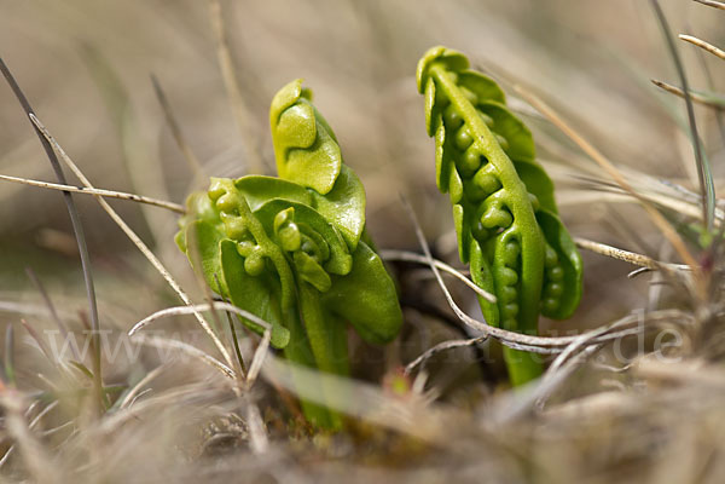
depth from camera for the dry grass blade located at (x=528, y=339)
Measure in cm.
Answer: 10.3 cm.
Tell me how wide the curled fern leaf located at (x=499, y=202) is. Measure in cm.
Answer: 1.1 cm.
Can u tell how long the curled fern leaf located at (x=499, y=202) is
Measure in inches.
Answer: 1.4 in.
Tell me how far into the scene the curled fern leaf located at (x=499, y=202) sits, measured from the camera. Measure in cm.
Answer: 10.2 cm.
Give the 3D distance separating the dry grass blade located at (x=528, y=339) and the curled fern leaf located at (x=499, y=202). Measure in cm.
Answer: 1.4 cm.
